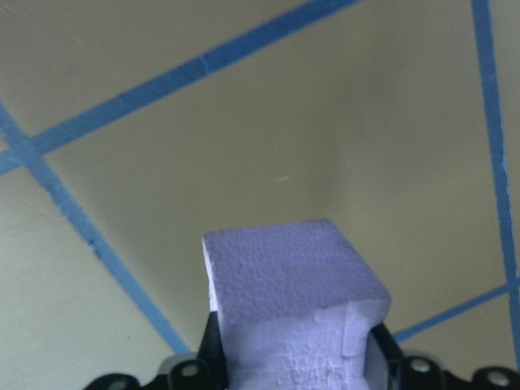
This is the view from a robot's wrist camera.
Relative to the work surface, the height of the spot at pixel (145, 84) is 0.0 centimetres.
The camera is 19.6 centimetres above the work surface.
